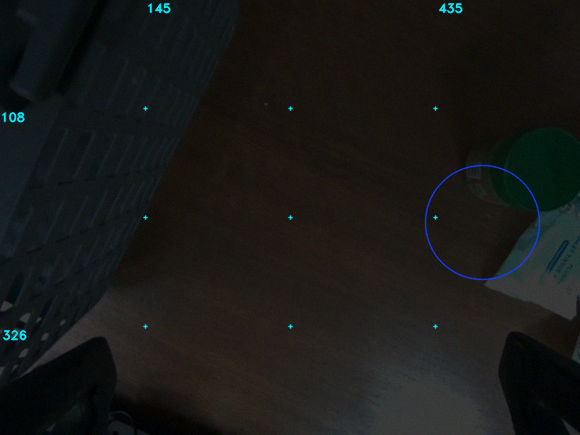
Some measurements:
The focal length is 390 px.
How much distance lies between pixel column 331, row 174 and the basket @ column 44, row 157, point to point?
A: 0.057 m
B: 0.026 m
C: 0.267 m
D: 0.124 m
C
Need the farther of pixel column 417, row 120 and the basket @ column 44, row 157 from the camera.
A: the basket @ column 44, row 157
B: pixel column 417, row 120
B
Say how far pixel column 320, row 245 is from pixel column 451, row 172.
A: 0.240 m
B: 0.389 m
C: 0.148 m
C
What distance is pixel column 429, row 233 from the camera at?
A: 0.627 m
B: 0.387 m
B
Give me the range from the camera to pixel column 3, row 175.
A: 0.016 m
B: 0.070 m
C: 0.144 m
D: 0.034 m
C
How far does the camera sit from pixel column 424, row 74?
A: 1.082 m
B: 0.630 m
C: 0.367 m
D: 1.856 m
C
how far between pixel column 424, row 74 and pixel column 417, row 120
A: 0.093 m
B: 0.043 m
B
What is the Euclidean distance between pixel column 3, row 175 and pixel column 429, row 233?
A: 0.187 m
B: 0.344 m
B
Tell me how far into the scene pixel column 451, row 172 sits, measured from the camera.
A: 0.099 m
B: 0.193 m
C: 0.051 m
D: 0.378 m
D
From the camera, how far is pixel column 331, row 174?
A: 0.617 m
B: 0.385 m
B
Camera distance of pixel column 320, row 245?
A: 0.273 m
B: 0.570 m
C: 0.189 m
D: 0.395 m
D
